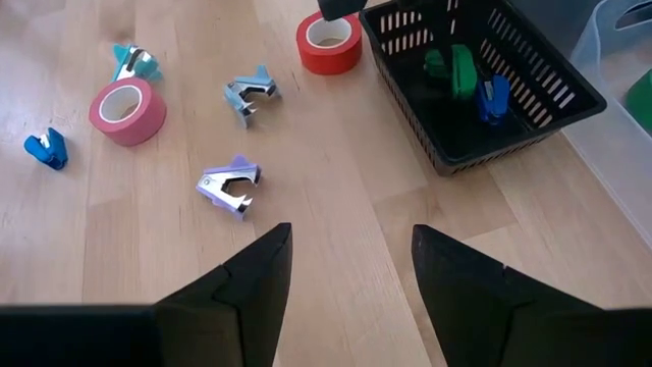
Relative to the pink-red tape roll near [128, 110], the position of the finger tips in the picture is lower.
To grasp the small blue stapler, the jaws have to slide left.
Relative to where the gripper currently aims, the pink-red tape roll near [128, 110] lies 20 cm left and 1 cm up.
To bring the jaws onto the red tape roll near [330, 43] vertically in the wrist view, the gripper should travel 7 cm up.
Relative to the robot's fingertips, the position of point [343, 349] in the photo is lower.
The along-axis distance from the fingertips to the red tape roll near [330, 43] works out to 26 cm.
